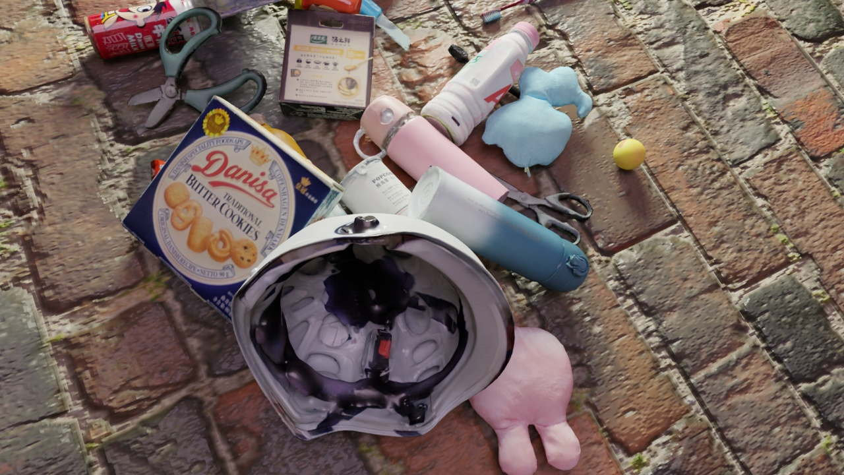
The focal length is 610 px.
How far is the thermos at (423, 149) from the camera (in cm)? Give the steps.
Edge pixels: (375, 98), (502, 202)
Physical span across the line of sight ≈ 20.2 cm
Span in pixels = sqrt((502 - 375)^2 + (202 - 98)^2) = 164 px
Depth = focal length * physical span / span in pixels = 610 * 20.2 / 164 = 75.1 cm
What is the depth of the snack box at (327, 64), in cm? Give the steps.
Edge pixels: (327, 11), (327, 119)
Physical span across the line of sight ≈ 13.8 cm
Span in pixels = 119 - 11 = 108 px
Depth = focal length * physical span / span in pixels = 610 * 13.8 / 108 = 77.9 cm
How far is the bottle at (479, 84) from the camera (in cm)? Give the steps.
Edge pixels: (533, 25), (440, 131)
Physical span across the line of sight ≈ 18.3 cm
Span in pixels = sqrt((533 - 440)^2 + (131 - 25)^2) = 141 px
Depth = focal length * physical span / span in pixels = 610 * 18.3 / 141 = 79.2 cm
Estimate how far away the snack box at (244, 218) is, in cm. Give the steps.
Edge pixels: (283, 142), (177, 276)
Physical span across the line of sight ≈ 18.5 cm
Span in pixels = sqrt((283 - 177)^2 + (276 - 142)^2) = 171 px
Depth = focal length * physical span / span in pixels = 610 * 18.5 / 171 = 66.0 cm
